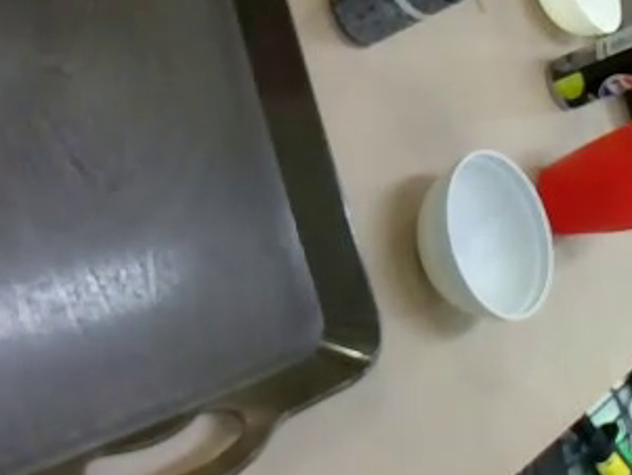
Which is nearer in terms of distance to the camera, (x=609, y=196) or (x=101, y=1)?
(x=101, y=1)

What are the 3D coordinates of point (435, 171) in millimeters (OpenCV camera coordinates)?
(83, -46, 528)

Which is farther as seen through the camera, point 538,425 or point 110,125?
point 538,425

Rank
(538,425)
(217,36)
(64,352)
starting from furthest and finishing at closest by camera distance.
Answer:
(538,425) > (217,36) > (64,352)

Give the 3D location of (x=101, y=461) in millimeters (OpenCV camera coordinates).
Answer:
(-99, 100, 327)

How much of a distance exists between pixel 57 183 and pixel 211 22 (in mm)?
138

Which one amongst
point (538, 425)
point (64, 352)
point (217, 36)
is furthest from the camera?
point (538, 425)

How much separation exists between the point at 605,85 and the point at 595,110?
0.096m

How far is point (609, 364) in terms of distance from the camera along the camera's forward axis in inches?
25.10

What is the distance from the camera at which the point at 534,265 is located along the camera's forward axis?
0.518 metres

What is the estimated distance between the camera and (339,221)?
422mm

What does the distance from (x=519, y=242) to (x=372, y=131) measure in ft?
0.434

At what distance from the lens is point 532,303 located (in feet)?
1.650

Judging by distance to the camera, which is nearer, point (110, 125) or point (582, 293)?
point (110, 125)

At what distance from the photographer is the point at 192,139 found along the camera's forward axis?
1.307 feet

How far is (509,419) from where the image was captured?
526mm

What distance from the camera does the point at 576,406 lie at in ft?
1.918

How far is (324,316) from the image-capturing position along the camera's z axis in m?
0.433

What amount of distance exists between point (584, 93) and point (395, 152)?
0.236 meters

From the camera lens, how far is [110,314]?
348 millimetres

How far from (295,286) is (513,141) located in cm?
26.8

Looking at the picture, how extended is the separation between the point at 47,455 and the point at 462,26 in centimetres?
45.1

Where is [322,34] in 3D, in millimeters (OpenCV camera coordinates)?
(2, -130, 478)
